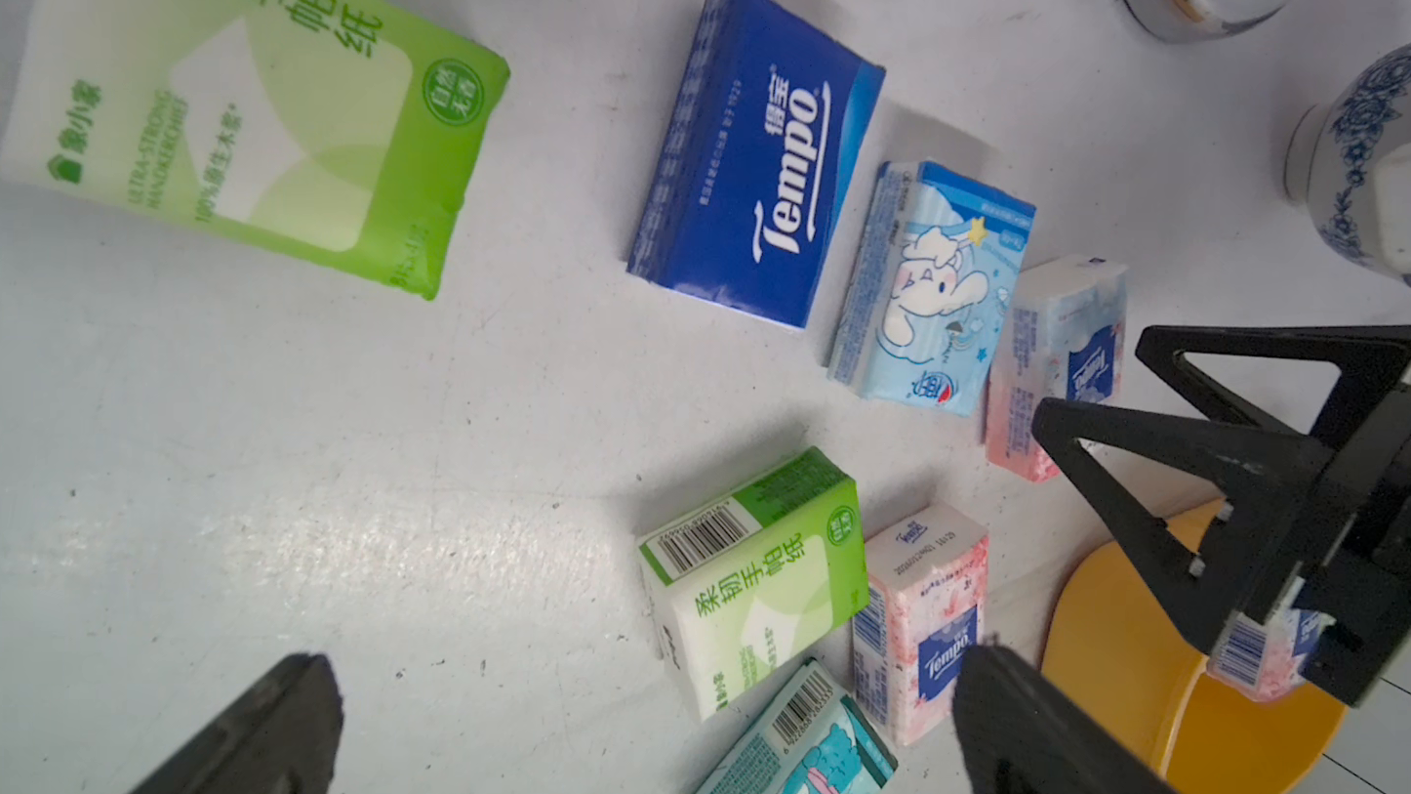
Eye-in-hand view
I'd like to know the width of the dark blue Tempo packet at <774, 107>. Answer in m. About 0.052 m.
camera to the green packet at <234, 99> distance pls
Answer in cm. It's about 11.7 cm away.
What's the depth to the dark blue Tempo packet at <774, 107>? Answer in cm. The depth is 16.8 cm.
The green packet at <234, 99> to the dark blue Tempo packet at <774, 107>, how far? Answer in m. It comes to 0.120 m.
